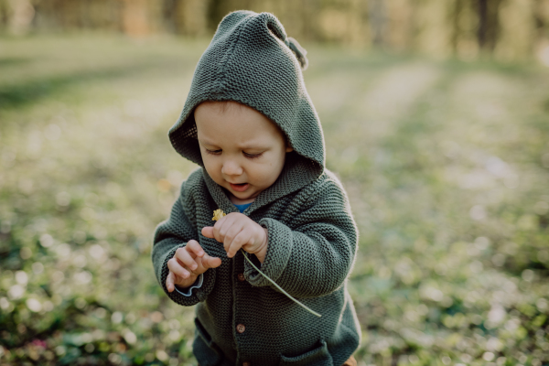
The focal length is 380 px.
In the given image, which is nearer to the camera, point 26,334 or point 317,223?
point 317,223

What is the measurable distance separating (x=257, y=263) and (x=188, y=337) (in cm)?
165

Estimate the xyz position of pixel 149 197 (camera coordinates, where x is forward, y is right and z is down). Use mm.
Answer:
(4730, -1561, 177)

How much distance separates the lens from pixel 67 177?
16.8ft

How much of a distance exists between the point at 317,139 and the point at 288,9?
31887 mm

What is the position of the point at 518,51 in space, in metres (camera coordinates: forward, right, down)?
(26.53, 17.09, -9.20)

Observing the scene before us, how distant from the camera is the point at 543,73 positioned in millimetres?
11352

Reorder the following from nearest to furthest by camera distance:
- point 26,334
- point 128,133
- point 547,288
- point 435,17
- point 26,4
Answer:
1. point 26,334
2. point 547,288
3. point 128,133
4. point 26,4
5. point 435,17

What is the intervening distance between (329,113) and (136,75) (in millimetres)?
5784

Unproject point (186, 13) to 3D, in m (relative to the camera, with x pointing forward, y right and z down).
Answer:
(25.58, -5.97, -11.47)

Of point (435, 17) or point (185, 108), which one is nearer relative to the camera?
point (185, 108)

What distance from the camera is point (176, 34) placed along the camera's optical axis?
25656 millimetres

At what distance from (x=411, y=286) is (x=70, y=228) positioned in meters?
3.48

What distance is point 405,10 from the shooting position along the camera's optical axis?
30.6 meters

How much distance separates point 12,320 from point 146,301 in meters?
0.94

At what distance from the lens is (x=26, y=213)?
4199 millimetres

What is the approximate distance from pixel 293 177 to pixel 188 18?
27.1 m

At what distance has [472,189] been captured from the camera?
5.20 m

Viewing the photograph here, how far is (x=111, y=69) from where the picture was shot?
36.0ft

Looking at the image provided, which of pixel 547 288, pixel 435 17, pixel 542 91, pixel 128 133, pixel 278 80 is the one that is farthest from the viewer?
pixel 435 17

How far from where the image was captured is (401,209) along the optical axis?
478cm

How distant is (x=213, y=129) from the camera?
1479 mm

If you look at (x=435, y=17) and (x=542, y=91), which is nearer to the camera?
(x=542, y=91)
